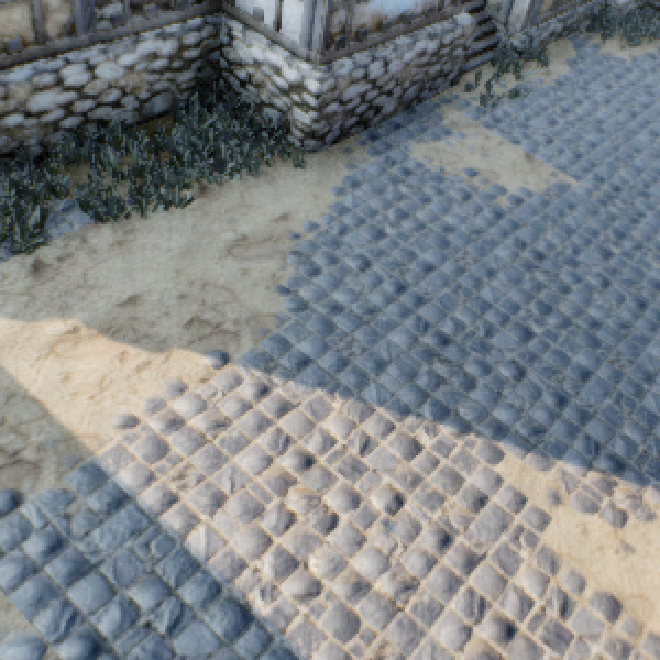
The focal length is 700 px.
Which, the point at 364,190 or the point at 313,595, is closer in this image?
the point at 313,595

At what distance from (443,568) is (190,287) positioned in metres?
3.55

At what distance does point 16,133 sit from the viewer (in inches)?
296

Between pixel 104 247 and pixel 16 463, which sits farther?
pixel 104 247

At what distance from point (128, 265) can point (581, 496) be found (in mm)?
4739

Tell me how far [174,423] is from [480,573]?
271 centimetres

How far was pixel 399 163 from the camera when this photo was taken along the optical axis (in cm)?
893

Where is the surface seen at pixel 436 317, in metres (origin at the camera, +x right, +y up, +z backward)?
(1.12, 0.12, -7.13)

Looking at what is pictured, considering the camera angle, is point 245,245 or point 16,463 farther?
point 245,245

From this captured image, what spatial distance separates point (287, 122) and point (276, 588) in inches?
226

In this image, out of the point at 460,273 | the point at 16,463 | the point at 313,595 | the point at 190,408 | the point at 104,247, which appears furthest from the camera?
the point at 460,273

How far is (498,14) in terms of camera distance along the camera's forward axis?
11.4 meters

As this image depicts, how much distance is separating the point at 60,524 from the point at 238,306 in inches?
100

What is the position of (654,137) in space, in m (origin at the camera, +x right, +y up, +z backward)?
(5.04, 2.96, -10.48)

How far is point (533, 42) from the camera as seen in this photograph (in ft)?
38.1

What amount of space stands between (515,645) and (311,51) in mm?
6556

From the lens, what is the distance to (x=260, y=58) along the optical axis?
8.52 metres

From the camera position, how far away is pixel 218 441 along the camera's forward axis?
19.1 ft

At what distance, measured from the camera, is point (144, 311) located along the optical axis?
6665 millimetres

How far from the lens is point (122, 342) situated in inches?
251

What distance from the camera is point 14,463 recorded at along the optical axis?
5.47 metres

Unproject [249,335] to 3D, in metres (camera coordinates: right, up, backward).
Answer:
(-0.71, -0.06, -6.63)

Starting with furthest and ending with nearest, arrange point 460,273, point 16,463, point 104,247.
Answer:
point 460,273 > point 104,247 > point 16,463
